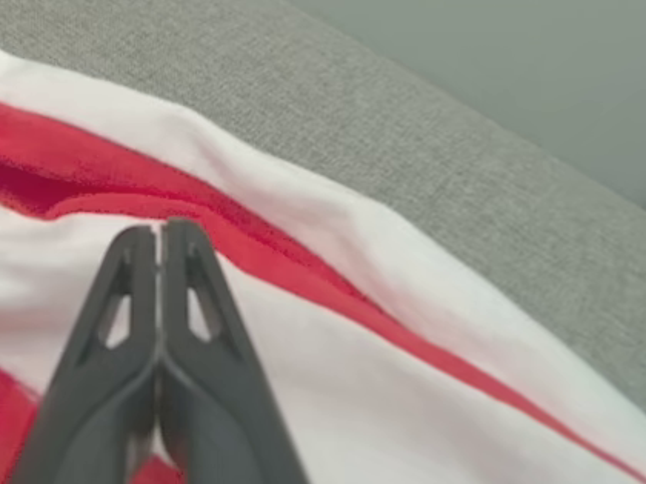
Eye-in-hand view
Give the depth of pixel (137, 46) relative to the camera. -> Approximately 0.223 metres
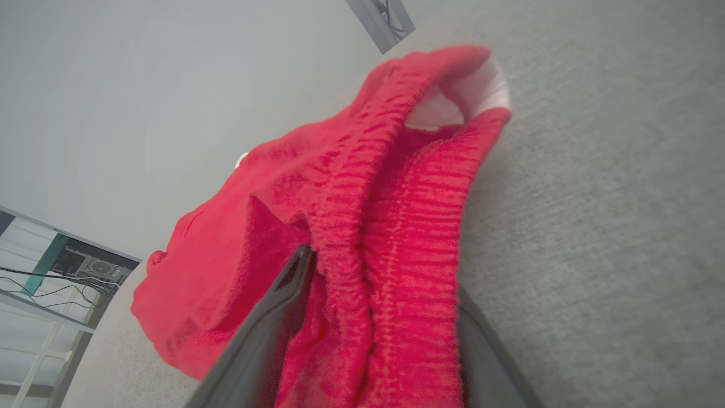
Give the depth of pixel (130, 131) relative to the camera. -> Approximately 0.615 metres
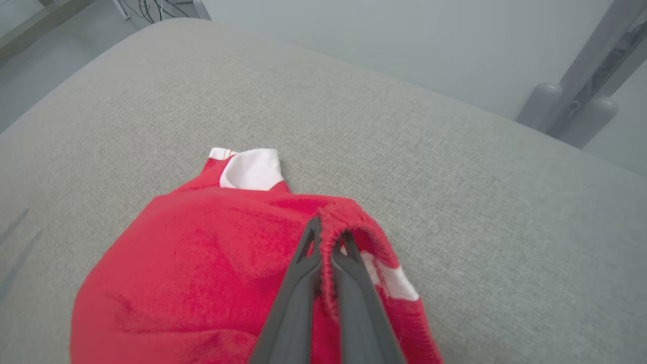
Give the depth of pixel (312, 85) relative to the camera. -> Approximately 0.274 metres
